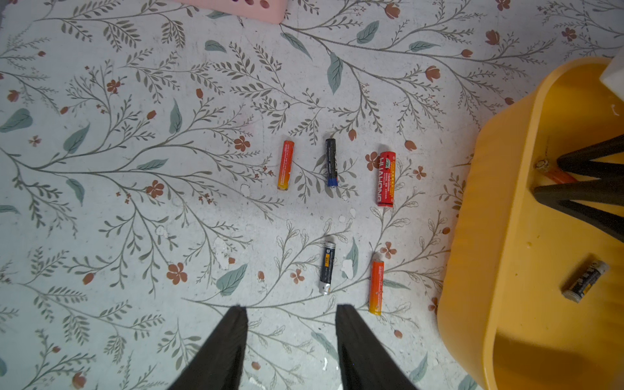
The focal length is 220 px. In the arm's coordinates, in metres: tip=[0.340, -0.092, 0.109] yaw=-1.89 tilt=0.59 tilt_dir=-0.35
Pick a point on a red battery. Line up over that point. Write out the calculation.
Red battery: at (388, 156)
Where the gripper would land: (295, 266)
Offset right in the image ≈ 0.086 m
Offset up in the image ≈ 0.094 m
Image right, in the arm's axes = (cos(yaw), sin(yaw)) = (cos(-1.89), sin(-1.89)) = (-0.314, -0.949)
Image up, in the arm's axes = (-sin(yaw), cos(yaw)) = (0.949, -0.314)
Move = offset right * image right + offset up * image up = 0.086 * (-0.314, -0.949) + 0.094 * (0.949, -0.314) = (0.062, -0.111) m
New position = tip + move = (0.340, -0.092) + (0.062, -0.111) = (0.402, -0.203) m
Length of the move = sqrt(0.062^2 + (-0.111)^2) = 0.127 m
Already lined up (within 0.02 m)? 0.127 >= 0.02, so no
